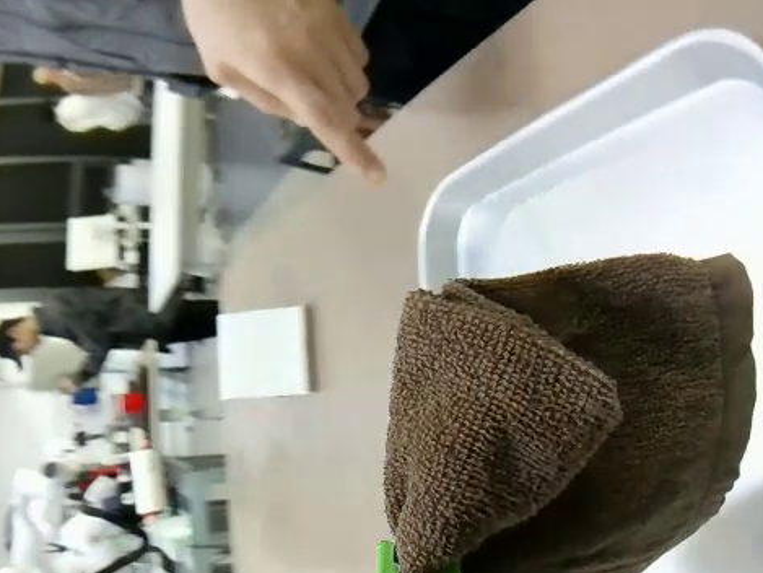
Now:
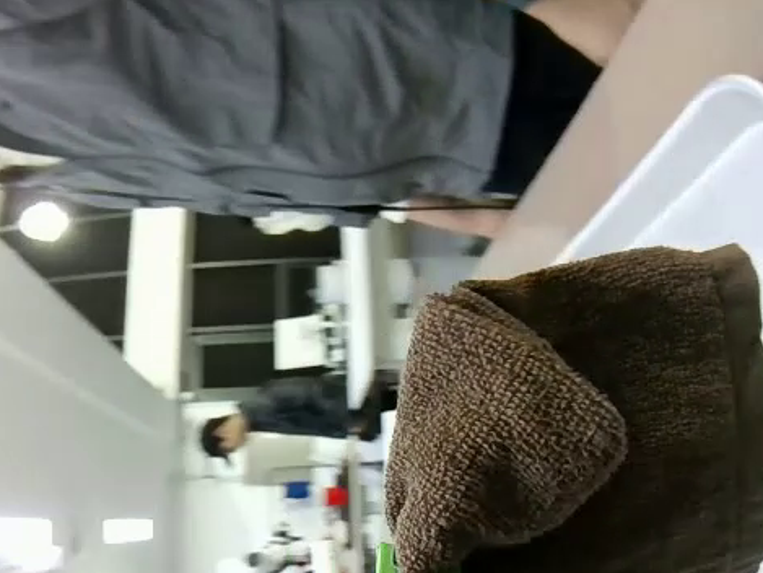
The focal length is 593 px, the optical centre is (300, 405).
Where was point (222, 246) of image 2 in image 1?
[19, 142]
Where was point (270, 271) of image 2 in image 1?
[66, 168]
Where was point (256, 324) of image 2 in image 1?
[47, 223]
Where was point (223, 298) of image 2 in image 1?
[15, 196]
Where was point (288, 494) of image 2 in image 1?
[76, 400]
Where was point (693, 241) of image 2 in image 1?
[635, 171]
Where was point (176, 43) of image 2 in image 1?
out of view
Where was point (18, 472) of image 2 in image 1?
out of view
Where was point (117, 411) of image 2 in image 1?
out of view
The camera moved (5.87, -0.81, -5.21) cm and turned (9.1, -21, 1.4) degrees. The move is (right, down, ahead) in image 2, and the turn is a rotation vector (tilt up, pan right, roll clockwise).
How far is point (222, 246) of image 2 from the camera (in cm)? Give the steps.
Same point in image 1: (19, 142)
Lens distortion: too large to triangulate
Estimated depth ≈ 624.4 cm
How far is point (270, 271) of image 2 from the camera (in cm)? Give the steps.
Same point in image 1: (66, 168)
Lens distortion: too large to triangulate
Estimated depth ≈ 621.0 cm
